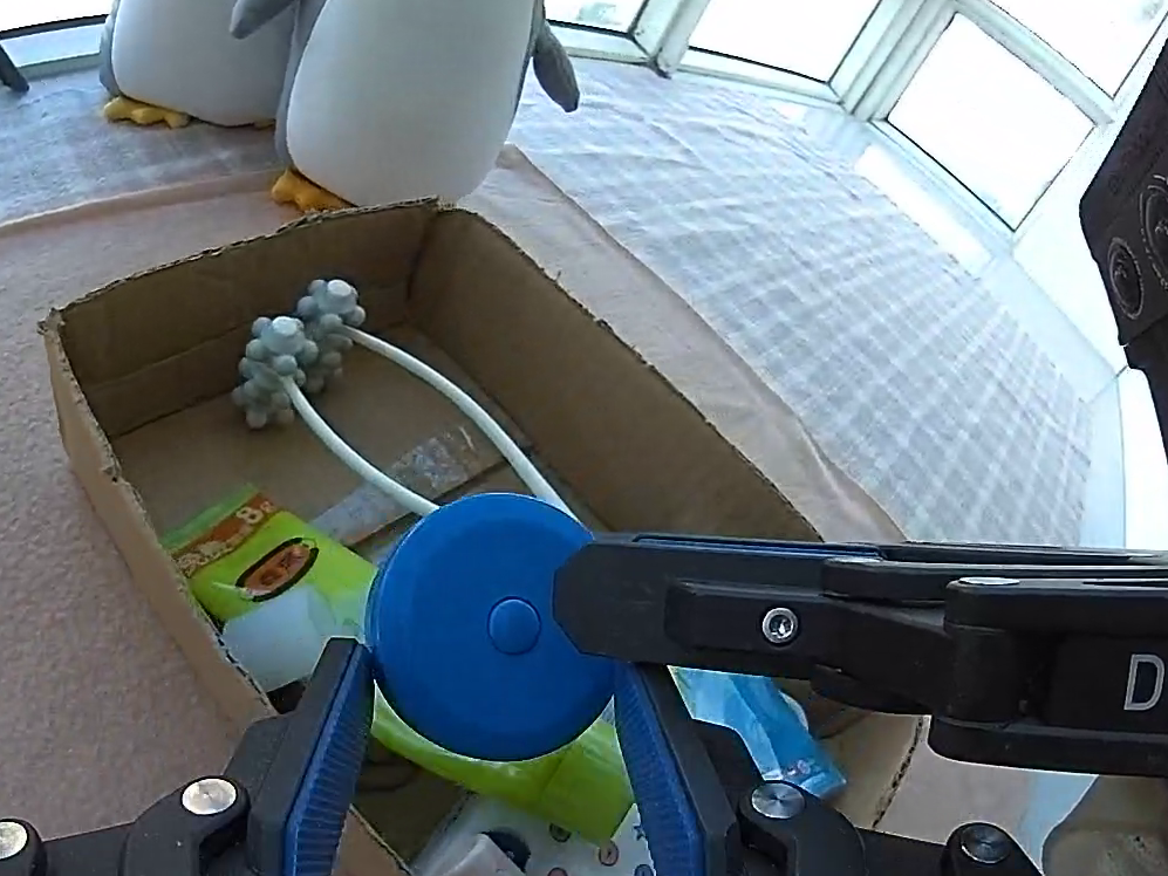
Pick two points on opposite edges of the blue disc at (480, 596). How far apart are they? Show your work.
True size ≈ 4.6 cm
Edge pixels: (463, 498), (509, 760)
Apparent size = √((509 - 463)² + (760 - 498)²) = 266 px
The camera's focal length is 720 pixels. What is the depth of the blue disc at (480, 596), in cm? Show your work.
Distance = focal length × true size / apparent size = 720 × 4.6 / 266 = 12.5 cm
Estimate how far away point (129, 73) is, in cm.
33.6
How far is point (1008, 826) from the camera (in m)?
0.258
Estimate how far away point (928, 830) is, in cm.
24.4
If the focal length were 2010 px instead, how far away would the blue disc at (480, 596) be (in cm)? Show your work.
Distance = focal length × true size / apparent size = 2010 × 4.6 / 266 = 34.8 cm
